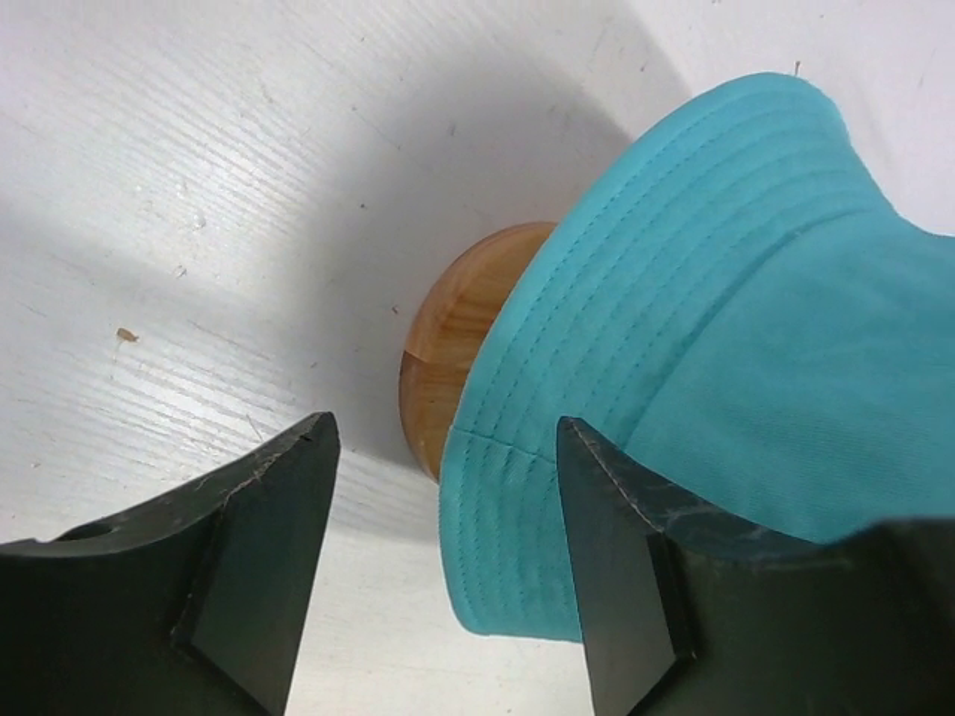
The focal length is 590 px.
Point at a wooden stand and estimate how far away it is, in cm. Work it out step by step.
Position in the image: (455, 321)
Opposite edges: (407, 440), (504, 229)
Size in the image = sqrt((504 - 407)^2 + (440 - 229)^2) = 232 px
Physical size: about 11.1 cm
Distance = focal length * physical size / size in the image = 590 * 11.1 / 232 = 28.2 cm
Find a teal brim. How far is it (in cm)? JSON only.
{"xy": [508, 507], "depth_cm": 17.6}
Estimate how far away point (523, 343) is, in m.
0.164
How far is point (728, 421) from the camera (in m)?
0.149
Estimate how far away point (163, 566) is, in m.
0.067
